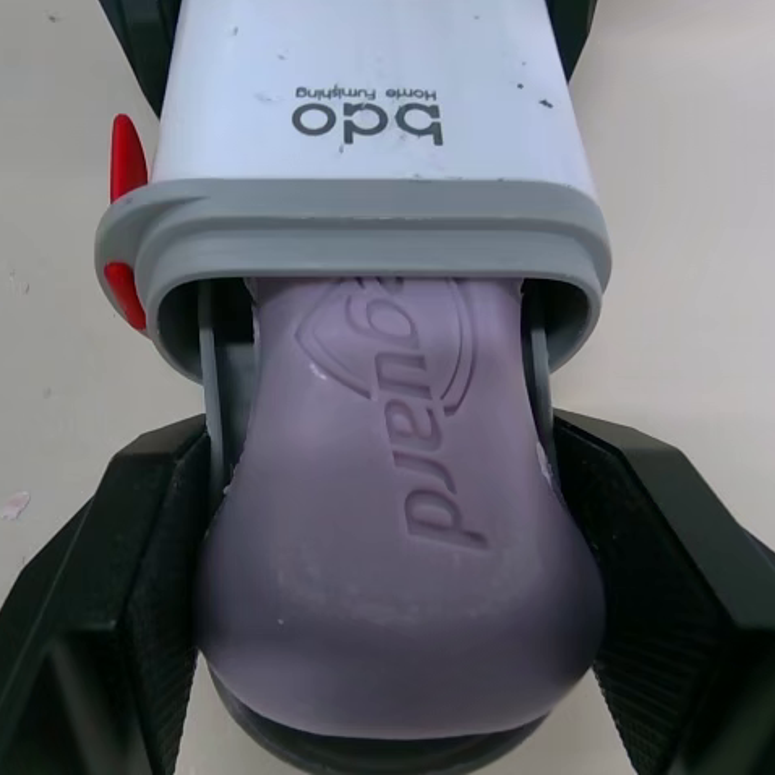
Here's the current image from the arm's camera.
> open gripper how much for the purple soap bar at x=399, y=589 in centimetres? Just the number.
4.2
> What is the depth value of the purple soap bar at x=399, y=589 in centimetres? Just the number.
6.8
